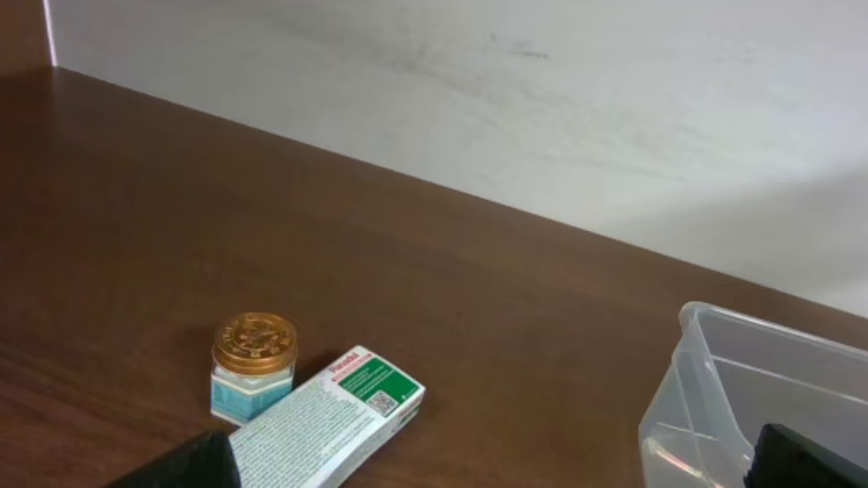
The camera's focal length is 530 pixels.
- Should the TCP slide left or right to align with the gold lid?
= left
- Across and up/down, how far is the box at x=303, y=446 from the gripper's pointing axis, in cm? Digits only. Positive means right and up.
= (-9.1, -11.2)
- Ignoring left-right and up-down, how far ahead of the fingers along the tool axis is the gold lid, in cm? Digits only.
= 15.3
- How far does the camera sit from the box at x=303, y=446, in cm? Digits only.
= 24.8
